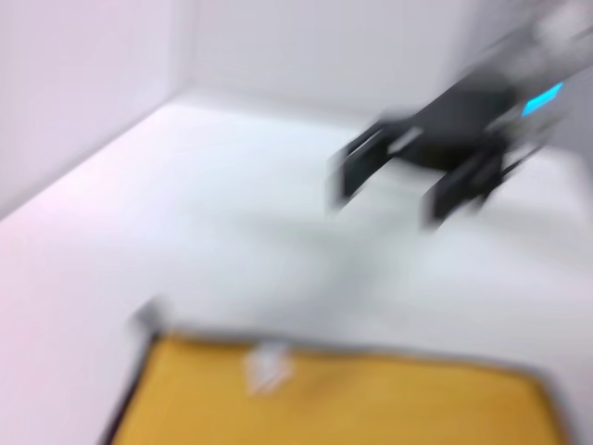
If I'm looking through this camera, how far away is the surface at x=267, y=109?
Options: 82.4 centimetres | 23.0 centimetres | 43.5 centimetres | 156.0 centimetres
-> 82.4 centimetres
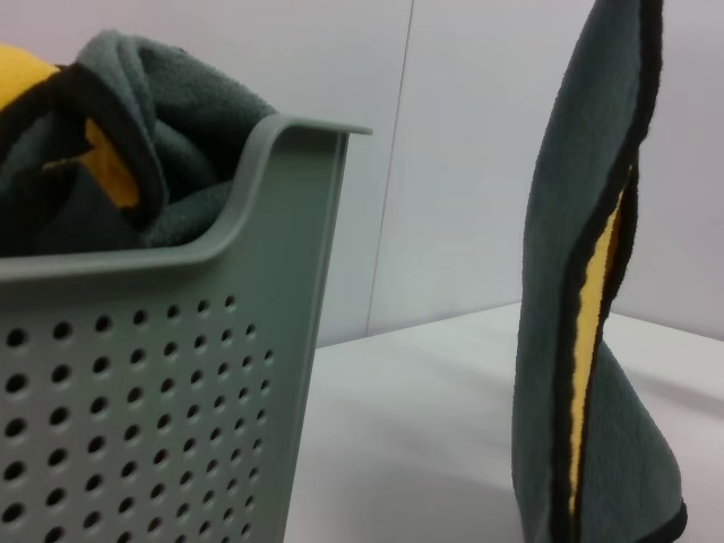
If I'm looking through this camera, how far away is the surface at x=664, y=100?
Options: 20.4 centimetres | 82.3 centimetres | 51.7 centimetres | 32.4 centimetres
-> 82.3 centimetres
